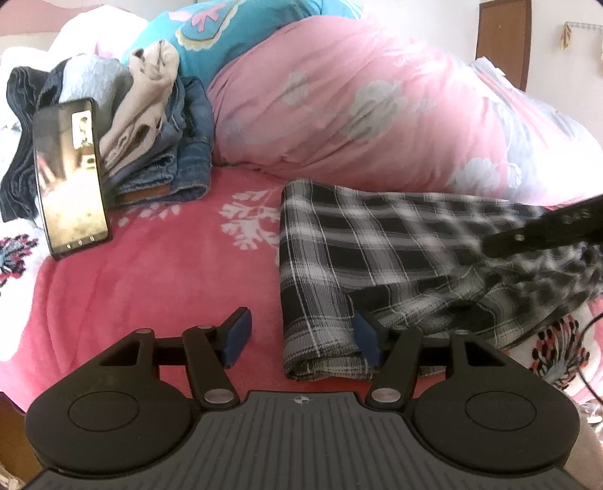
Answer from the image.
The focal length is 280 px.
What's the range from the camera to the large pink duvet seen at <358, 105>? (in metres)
0.330 m
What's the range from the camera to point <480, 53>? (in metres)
1.863 m
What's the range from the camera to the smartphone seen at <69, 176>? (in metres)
0.205 m
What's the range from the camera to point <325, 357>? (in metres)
0.142 m
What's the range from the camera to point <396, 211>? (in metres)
0.314 m
